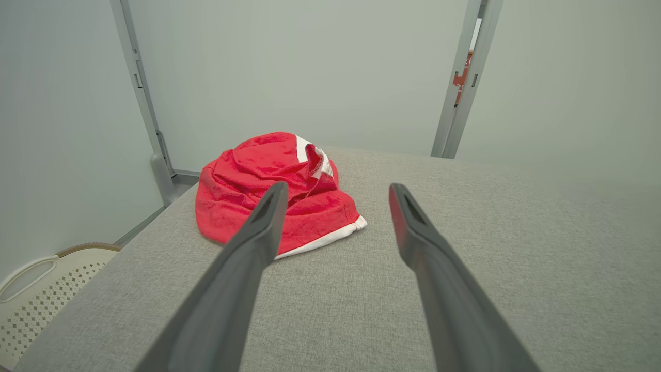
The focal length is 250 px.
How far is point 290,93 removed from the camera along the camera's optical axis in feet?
2.57

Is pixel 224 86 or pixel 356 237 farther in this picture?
pixel 224 86

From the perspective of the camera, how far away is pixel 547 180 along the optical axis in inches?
16.96

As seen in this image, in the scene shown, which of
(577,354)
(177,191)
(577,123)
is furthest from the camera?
(177,191)

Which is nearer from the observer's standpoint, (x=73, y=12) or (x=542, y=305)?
(x=542, y=305)

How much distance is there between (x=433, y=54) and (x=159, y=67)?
2.768 ft

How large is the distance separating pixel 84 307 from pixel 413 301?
29.8cm

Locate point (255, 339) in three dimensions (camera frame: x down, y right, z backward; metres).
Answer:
(0.128, -0.060, -0.197)

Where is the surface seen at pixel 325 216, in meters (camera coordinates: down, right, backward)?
(0.041, -0.006, -0.274)

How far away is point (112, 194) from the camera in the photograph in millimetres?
602

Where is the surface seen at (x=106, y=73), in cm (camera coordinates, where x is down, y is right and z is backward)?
(-23.6, -50.5, -54.4)

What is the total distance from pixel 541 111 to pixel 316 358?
864 mm

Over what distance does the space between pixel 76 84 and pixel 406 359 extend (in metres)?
0.74

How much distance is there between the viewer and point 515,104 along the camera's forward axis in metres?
0.70

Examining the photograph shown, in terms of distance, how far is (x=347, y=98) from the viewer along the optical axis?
768mm

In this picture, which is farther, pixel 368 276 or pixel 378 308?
pixel 368 276

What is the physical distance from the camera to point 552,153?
75.2 cm

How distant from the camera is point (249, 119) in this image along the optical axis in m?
0.84

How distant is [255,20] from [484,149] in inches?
30.72

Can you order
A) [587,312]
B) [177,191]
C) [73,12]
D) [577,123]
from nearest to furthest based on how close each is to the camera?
1. [587,312]
2. [73,12]
3. [577,123]
4. [177,191]

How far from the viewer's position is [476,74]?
687 mm

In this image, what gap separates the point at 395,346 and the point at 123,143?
73.8 cm

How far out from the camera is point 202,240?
28.0 centimetres
